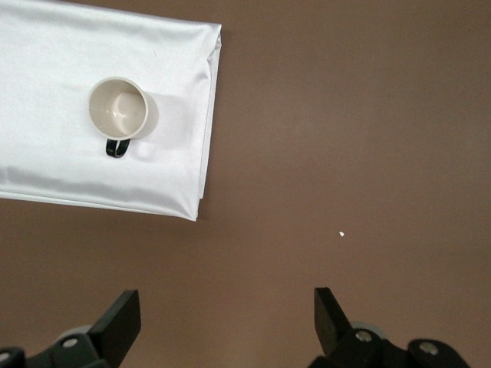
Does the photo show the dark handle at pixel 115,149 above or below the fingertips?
Above.
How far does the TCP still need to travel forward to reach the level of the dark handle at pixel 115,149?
About 37.3 centimetres.
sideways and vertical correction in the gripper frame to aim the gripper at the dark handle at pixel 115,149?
Left 21.9 centimetres, up 8.0 centimetres.
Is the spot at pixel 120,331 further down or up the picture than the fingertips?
Down.
